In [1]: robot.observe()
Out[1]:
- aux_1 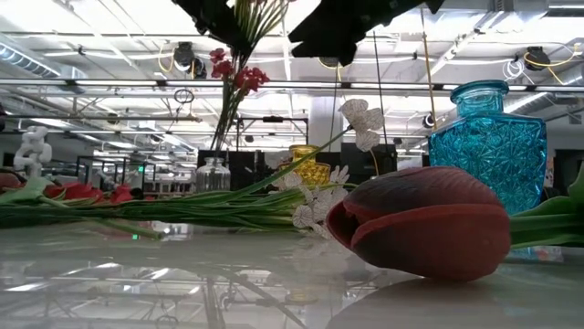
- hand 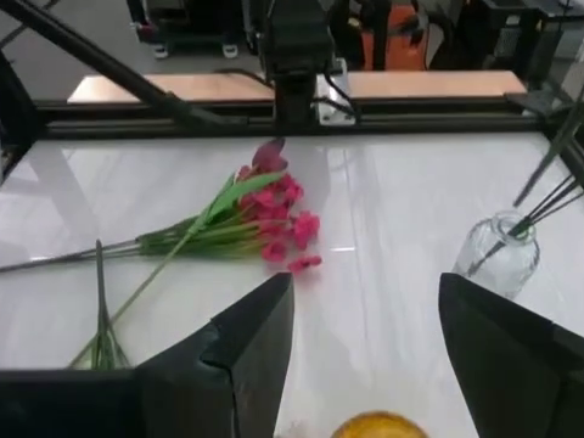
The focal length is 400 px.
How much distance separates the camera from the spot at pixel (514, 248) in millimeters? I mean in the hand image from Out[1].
The spot at pixel (514, 248) lies at roughly 299 millimeters from the camera.
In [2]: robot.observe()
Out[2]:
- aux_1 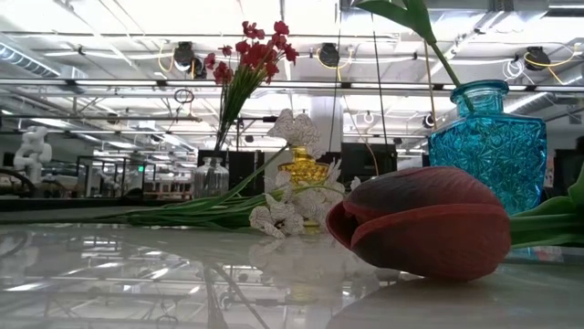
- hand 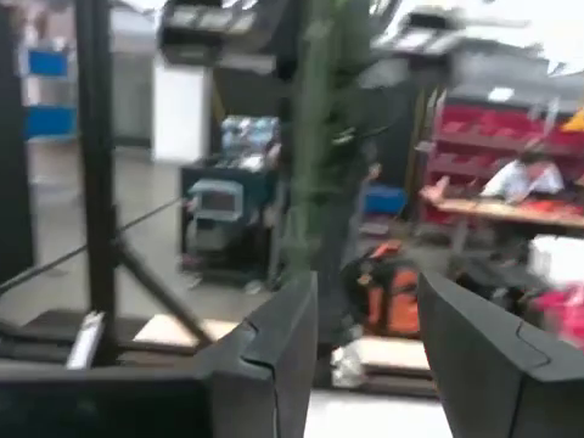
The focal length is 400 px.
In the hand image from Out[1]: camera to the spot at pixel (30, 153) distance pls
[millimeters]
The distance between the lens and the spot at pixel (30, 153) is 551 millimeters.
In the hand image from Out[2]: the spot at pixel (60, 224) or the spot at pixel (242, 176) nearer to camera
Of the spot at pixel (60, 224) and the spot at pixel (242, 176), the one in front from the camera's view is the spot at pixel (242, 176).
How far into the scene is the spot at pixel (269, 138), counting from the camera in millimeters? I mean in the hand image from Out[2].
Along the camera's viewing axis, the spot at pixel (269, 138) is 2857 millimeters out.
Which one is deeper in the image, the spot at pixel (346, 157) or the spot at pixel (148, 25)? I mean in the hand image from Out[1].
Of the two, the spot at pixel (148, 25) and the spot at pixel (346, 157), the farther is the spot at pixel (148, 25).
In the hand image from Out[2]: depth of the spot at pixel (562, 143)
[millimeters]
Measured from the camera, the spot at pixel (562, 143) is 3681 millimeters away.
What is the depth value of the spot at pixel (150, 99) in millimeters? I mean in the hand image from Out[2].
The spot at pixel (150, 99) appears at a camera distance of 5118 millimeters.
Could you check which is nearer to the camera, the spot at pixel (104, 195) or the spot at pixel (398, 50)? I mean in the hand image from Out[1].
Between the spot at pixel (104, 195) and the spot at pixel (398, 50), the lens is nearest to the spot at pixel (104, 195).
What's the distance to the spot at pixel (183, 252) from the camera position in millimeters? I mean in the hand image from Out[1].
The distance from the camera to the spot at pixel (183, 252) comes out to 418 millimeters.
